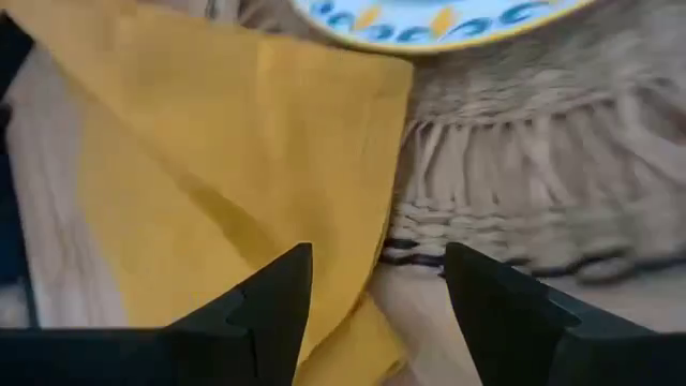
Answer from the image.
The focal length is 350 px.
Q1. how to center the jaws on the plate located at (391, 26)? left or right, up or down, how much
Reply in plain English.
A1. 10 mm to the right and 71 mm up to line up with the plate.

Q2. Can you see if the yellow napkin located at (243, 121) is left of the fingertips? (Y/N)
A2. Y

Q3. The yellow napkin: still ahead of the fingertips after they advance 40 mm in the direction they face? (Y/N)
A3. Y

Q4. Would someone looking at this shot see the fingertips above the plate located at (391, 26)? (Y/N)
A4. N.

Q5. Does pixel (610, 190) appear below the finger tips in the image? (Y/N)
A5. N.

